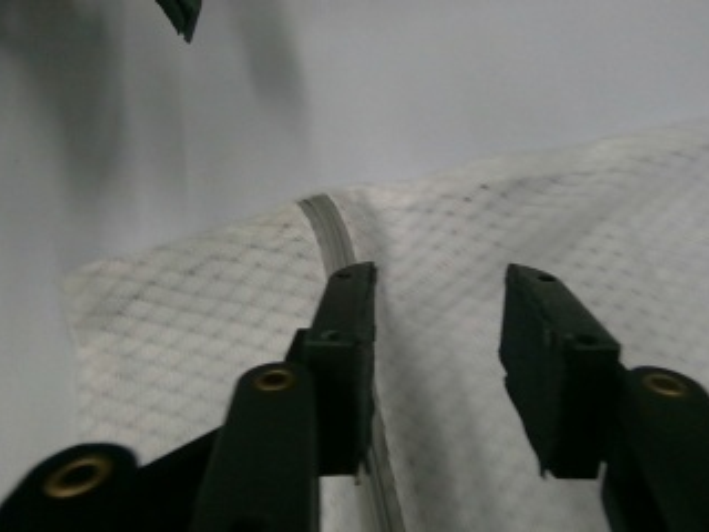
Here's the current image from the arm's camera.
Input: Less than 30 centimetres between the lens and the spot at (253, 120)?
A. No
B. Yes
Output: B
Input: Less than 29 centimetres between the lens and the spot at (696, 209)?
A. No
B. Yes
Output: B
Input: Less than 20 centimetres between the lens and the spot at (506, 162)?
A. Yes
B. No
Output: A
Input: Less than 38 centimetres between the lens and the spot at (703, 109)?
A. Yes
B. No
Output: A
